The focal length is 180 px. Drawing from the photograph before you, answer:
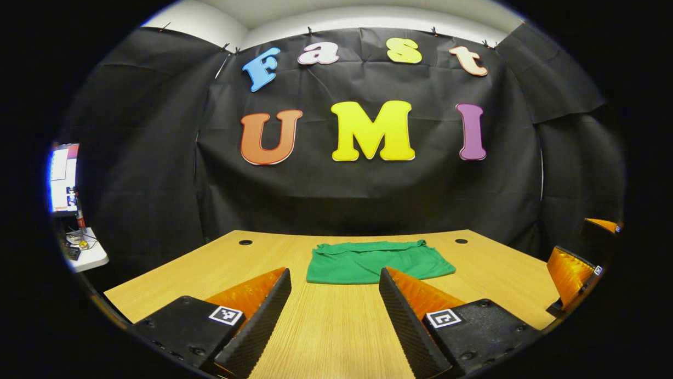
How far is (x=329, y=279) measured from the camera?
348 mm

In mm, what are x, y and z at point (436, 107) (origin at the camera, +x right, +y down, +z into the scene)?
(484, -448, 662)

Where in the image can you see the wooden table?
(322,333)

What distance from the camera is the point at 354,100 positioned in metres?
0.685

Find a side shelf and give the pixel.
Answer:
[86, 256]

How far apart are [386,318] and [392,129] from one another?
2.389 ft

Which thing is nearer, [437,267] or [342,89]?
[437,267]

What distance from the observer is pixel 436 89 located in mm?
662

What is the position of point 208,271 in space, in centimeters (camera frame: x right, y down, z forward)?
(-33.8, 24.4, 32.5)

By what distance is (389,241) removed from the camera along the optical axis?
594mm

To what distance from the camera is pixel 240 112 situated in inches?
28.31

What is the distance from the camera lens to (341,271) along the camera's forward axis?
38.6 cm

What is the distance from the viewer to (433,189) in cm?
68.7

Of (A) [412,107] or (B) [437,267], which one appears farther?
(A) [412,107]

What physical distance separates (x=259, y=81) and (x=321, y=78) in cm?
32.3

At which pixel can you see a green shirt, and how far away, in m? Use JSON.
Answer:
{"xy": [376, 261], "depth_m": 0.425}

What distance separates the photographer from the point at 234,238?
23.50 inches

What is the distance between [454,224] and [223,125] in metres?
1.251

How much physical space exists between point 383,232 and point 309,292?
0.483 m
